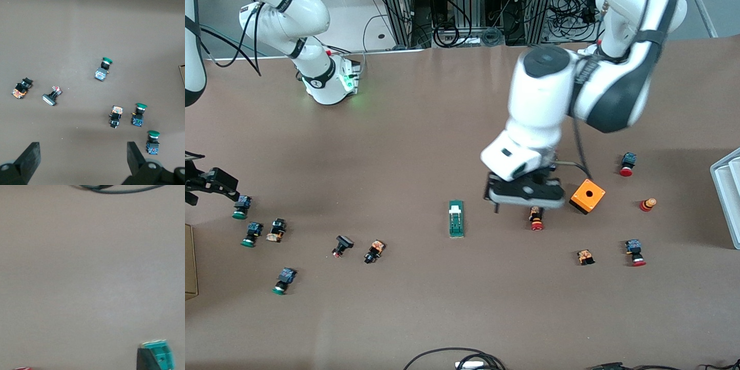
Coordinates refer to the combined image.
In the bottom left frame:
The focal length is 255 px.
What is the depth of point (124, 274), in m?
0.53
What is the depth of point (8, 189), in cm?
57.1
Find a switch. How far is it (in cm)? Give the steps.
Pixel: (161, 355)
Edge pixels: (150, 341), (174, 368)
Size in pixels = √((174 - 150)² + (368 - 341)²) = 36 px
Physical size ≈ 6.4 cm
Depth = focal length · physical size / size in pixels = 255 · 6.4 / 36 = 45.3 cm
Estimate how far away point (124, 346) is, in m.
0.50
